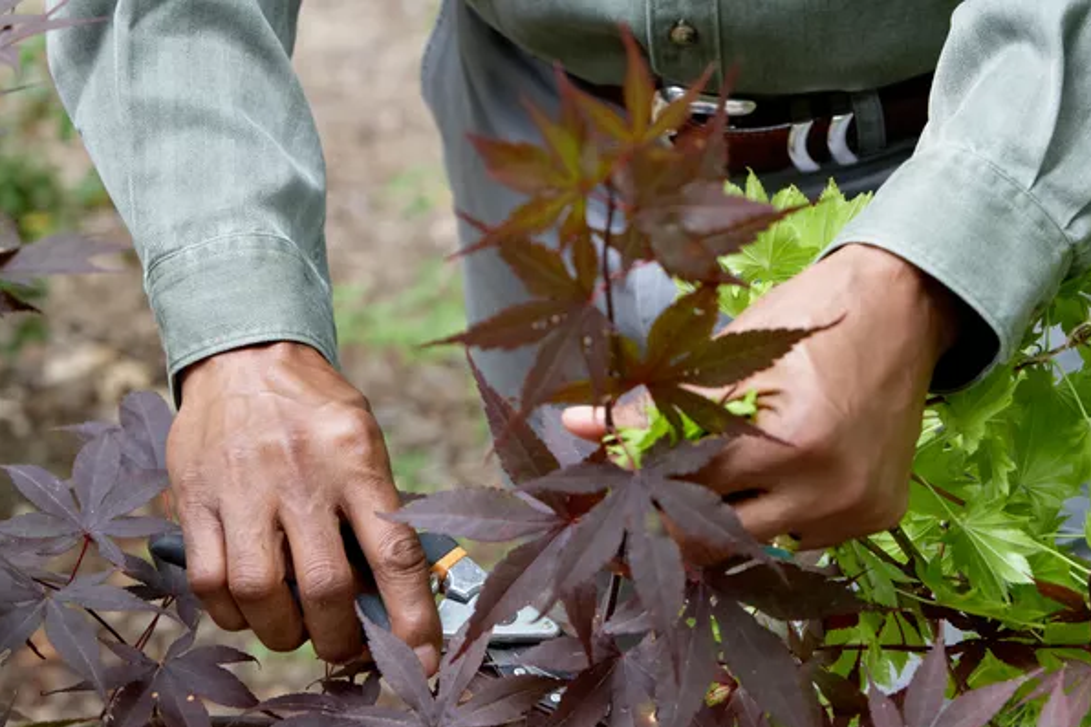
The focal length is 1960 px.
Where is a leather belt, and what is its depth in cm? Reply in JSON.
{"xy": [804, 125], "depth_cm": 105.8}
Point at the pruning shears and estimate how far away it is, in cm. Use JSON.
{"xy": [445, 585], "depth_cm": 86.6}
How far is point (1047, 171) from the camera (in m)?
0.82
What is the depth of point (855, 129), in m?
1.05
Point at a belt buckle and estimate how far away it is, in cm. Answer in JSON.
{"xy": [702, 103], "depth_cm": 102.9}
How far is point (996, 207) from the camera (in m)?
0.80
